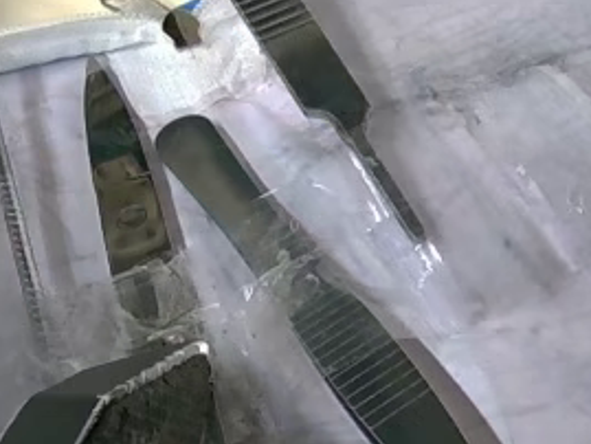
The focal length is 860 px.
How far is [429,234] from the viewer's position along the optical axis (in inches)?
4.90

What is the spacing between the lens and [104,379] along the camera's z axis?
0.086 meters

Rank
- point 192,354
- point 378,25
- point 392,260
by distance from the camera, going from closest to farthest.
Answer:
point 192,354 → point 392,260 → point 378,25

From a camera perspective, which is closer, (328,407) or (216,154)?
(328,407)

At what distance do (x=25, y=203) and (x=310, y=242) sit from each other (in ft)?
0.161

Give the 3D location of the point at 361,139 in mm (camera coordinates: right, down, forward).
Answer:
(10, -12, 134)

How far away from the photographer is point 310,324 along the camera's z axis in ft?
0.387

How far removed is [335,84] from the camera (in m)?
0.137

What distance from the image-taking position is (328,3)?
163 millimetres

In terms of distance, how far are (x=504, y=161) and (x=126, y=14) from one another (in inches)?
3.31

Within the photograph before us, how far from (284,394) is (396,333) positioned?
1.7 cm

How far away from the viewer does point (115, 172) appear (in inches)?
5.71

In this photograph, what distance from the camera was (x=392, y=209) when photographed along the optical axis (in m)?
0.129

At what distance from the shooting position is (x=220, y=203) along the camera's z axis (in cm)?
13.6

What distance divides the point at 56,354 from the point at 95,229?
2.4cm

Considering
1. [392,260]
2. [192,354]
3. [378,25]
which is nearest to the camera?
[192,354]

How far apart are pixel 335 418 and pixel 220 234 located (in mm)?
38

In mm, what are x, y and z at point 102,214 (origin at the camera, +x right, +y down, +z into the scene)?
(-29, -1, 140)

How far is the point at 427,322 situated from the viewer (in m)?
0.115

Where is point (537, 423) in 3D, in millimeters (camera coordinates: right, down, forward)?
(29, 24, 101)

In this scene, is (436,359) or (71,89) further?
(71,89)

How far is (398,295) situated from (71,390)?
1.99 inches

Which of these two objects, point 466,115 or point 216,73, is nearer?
point 466,115
